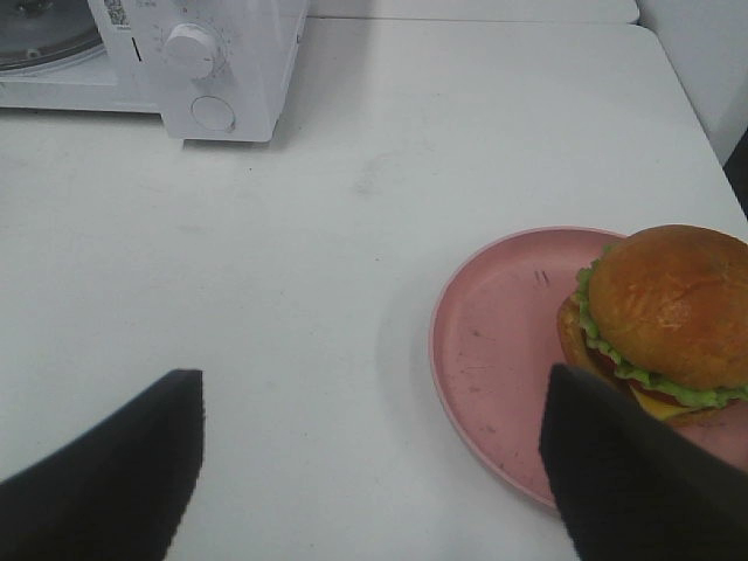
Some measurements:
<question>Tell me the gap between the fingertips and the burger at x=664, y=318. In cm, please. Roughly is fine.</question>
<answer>~24 centimeters</answer>
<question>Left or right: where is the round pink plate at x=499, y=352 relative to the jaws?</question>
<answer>Right</answer>
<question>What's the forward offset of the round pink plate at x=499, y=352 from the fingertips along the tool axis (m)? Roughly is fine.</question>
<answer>~0.25 meters</answer>
